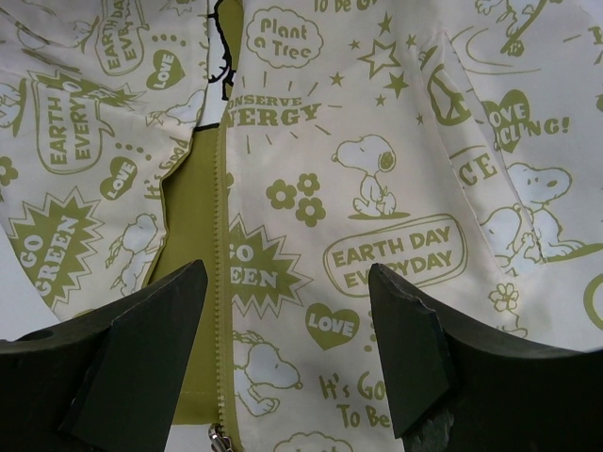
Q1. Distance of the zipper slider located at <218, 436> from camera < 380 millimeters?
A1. yes

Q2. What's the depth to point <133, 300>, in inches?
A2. 4 inches

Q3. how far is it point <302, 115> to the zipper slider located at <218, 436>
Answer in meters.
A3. 0.19 meters

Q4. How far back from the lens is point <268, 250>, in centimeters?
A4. 22 centimeters

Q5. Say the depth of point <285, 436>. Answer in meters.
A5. 0.20 meters

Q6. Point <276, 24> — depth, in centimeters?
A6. 24 centimeters

